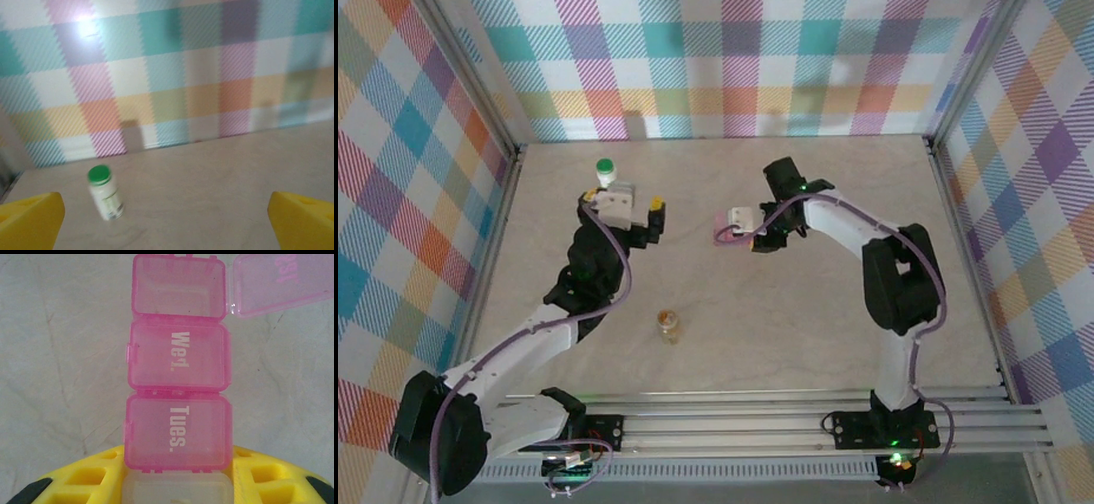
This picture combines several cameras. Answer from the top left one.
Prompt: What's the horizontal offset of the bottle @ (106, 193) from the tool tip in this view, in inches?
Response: 4.0 inches to the left

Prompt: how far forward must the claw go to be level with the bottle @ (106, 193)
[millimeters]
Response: 203 millimeters

